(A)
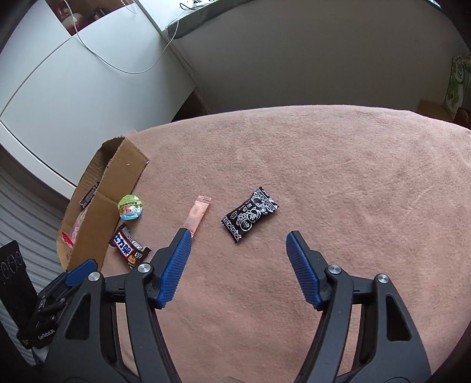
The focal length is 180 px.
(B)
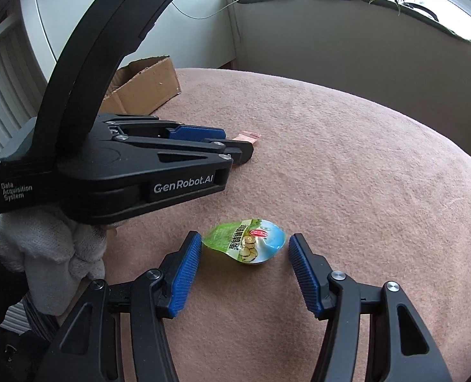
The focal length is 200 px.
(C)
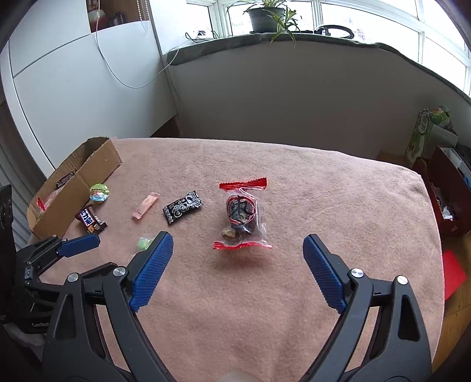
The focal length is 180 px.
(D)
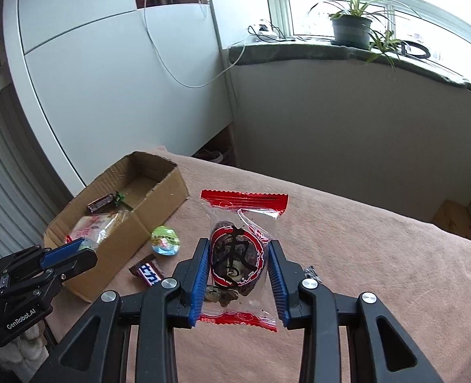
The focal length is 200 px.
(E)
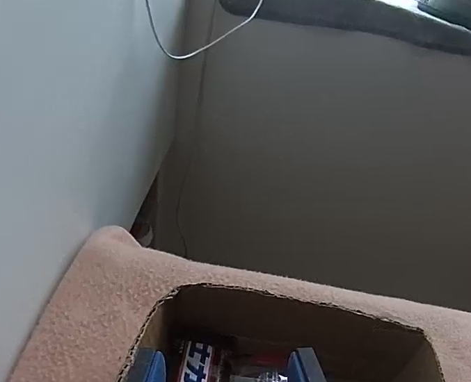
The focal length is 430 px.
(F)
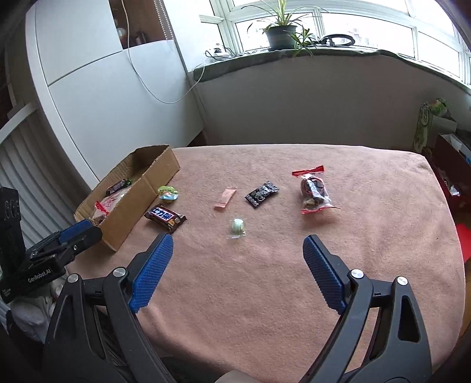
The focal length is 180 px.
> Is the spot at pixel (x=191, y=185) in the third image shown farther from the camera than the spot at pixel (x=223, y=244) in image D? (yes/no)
yes
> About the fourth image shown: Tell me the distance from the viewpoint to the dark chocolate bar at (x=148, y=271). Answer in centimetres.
22.2 centimetres
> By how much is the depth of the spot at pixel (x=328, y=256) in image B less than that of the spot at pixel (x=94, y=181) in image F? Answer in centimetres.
29.7 centimetres
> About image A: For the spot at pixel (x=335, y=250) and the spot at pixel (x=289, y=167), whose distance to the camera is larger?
the spot at pixel (x=289, y=167)
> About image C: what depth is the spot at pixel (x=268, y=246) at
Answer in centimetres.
16.1 centimetres
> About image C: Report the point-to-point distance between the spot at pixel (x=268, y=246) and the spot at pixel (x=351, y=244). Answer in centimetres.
8.9 centimetres
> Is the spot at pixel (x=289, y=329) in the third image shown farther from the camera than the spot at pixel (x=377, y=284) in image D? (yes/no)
no
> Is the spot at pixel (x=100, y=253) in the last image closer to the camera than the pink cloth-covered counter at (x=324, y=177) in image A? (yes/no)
no
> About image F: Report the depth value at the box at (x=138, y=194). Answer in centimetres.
30.6 centimetres
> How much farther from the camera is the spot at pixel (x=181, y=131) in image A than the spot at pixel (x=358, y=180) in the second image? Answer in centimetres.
15.3 centimetres
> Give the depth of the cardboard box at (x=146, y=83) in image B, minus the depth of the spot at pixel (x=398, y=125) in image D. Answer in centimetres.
-24.4 centimetres
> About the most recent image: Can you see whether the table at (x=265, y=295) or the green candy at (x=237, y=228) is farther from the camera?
the green candy
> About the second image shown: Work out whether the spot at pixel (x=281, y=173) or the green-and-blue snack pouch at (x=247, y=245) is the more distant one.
the spot at pixel (x=281, y=173)
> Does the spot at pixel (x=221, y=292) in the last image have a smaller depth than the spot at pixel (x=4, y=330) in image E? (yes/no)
yes
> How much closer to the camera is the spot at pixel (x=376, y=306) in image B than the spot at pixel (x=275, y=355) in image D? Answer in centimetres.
9.1 centimetres
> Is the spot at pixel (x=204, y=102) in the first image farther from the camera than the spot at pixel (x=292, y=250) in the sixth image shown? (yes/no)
yes
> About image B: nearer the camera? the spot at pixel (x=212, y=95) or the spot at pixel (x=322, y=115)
the spot at pixel (x=322, y=115)
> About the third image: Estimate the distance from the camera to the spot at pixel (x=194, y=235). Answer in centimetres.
19.3 centimetres
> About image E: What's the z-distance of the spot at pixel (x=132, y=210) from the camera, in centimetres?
54.1 centimetres
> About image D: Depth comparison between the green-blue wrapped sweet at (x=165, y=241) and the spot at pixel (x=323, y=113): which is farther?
the spot at pixel (x=323, y=113)
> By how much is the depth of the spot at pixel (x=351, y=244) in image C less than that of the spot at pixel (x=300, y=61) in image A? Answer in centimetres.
31.8 centimetres
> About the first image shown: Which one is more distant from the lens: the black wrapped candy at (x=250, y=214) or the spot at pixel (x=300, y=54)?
the spot at pixel (x=300, y=54)
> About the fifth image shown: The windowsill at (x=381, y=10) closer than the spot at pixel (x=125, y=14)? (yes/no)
no
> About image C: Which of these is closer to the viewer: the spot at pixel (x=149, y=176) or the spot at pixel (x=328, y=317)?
the spot at pixel (x=328, y=317)
